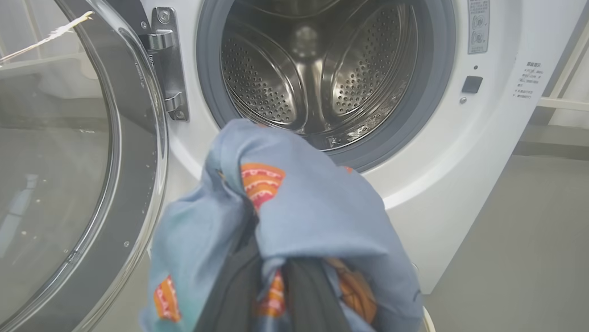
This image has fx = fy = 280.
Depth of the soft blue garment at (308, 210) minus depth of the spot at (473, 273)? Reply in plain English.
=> Roughly -57.8cm.
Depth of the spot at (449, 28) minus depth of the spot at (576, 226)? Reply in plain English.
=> Roughly -51.0cm.
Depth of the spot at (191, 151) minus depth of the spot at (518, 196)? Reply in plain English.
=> Roughly -55.2cm.
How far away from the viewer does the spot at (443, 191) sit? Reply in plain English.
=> It's about 43.5cm away.
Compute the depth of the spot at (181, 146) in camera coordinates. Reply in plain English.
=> It's roughly 38.8cm from the lens.
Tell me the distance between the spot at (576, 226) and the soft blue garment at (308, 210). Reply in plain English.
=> Close to 112.7cm.
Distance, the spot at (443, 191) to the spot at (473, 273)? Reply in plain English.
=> Roughly 36.1cm.
